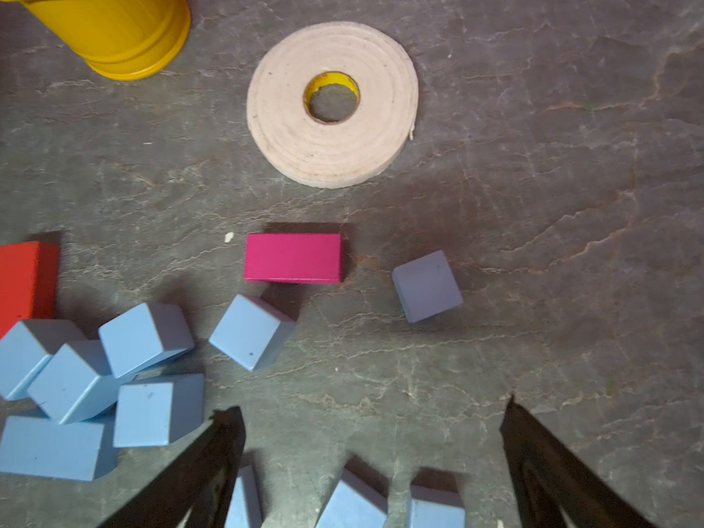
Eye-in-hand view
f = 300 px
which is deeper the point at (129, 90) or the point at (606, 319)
the point at (129, 90)

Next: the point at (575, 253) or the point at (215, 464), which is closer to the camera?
the point at (215, 464)

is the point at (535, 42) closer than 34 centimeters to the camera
yes

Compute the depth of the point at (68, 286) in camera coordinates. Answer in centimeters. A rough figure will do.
21 centimeters

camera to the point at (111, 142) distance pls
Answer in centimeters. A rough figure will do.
23 centimeters

